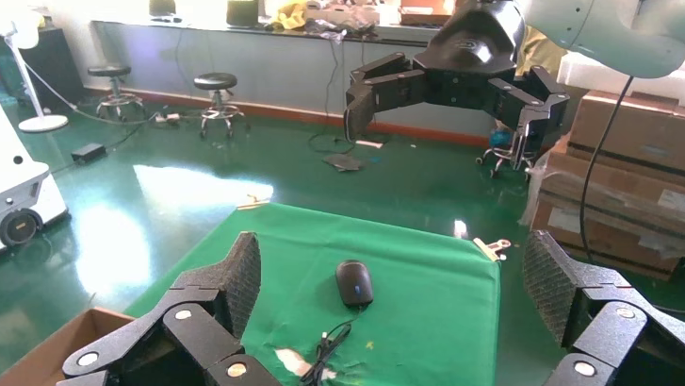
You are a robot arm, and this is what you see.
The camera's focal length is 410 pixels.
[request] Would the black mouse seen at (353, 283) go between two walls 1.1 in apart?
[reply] nope
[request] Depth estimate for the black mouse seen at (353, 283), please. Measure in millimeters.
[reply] around 676 mm
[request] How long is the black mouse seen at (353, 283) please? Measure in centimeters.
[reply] around 8.4 cm
